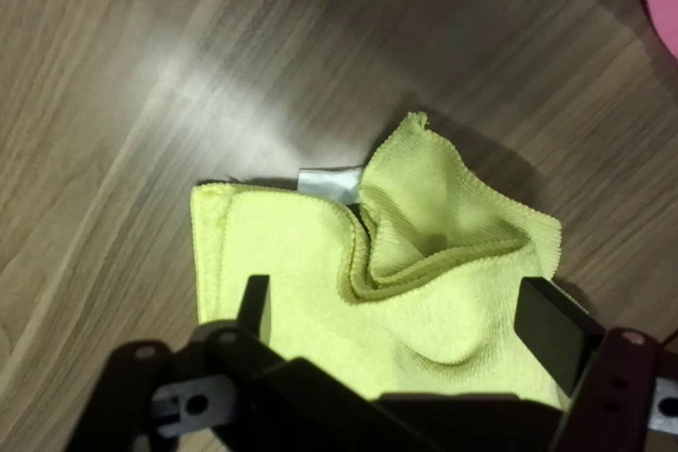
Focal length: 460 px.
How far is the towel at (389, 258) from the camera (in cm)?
22.9
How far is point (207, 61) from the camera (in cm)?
21.8
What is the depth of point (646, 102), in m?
0.211
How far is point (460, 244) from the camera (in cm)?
21.5
